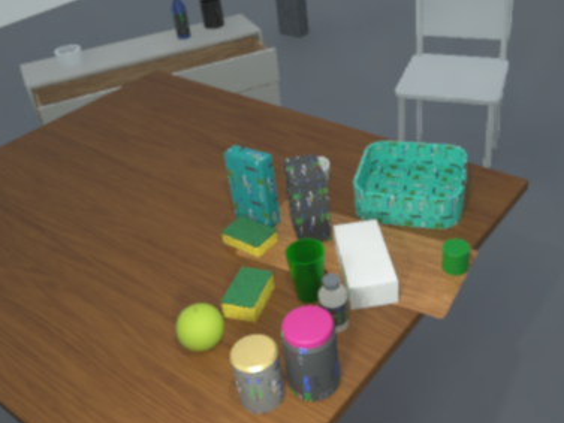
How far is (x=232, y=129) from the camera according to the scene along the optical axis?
182.1 centimetres

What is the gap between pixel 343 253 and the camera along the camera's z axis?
4.114 ft

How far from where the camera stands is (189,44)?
258.2cm

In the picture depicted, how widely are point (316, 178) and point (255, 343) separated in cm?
38.8

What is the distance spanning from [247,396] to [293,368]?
85mm

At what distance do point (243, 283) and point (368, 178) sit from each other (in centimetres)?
46.4

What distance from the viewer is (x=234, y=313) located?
1.215m

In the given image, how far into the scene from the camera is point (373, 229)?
1303 mm

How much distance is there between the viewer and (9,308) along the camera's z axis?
52.16 inches

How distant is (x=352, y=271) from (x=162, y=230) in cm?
48.1

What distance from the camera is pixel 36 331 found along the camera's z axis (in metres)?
1.264

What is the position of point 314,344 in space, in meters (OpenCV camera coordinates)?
(0.050, 0.199, 0.976)

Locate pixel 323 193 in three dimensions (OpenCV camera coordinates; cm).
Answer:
(8.4, -3.6, 130.3)

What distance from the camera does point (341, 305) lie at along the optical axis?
1133mm

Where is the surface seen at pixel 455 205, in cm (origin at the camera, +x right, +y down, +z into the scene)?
(36.3, -1.2, 134.0)

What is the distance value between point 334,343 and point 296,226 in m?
0.381

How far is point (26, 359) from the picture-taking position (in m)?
1.209

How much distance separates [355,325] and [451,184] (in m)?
0.486
